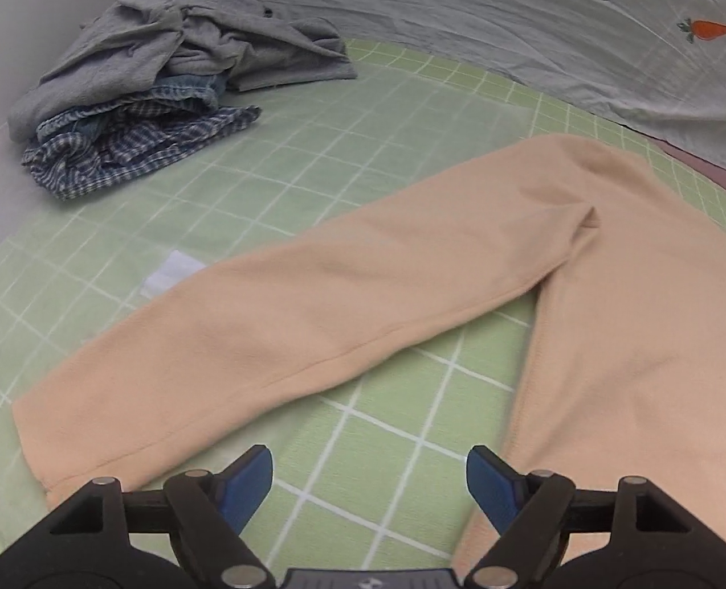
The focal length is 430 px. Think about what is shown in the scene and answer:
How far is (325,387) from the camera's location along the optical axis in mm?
206

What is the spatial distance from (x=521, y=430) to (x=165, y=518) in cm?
17.6

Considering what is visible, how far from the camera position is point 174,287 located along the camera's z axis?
0.236 metres

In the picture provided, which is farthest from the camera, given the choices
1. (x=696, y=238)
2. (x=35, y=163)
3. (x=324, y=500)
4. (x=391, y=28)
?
(x=391, y=28)

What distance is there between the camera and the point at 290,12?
0.566 meters

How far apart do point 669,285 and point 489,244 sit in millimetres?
161

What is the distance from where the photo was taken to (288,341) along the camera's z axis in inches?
8.78

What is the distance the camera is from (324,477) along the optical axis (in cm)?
17.9

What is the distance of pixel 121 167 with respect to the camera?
1.034 ft

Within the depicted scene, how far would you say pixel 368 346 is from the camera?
22.2 centimetres

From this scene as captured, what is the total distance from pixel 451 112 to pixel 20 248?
16.58 inches

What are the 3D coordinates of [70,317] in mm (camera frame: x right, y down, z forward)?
(-187, 8, 225)

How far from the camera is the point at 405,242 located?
0.275 m

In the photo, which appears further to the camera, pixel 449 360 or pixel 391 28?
pixel 391 28

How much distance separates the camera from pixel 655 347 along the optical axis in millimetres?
234

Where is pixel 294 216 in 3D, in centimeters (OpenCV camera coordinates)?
(-4.7, -5.4, 28.7)

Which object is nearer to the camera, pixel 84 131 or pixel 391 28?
pixel 84 131

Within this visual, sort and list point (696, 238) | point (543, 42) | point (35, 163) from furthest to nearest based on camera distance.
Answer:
point (543, 42) > point (696, 238) > point (35, 163)

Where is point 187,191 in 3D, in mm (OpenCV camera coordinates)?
(-134, -83, 302)

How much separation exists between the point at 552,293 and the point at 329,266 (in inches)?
5.60

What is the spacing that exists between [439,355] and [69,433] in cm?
20.7

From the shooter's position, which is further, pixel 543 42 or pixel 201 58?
pixel 543 42

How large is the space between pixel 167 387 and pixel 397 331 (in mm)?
127
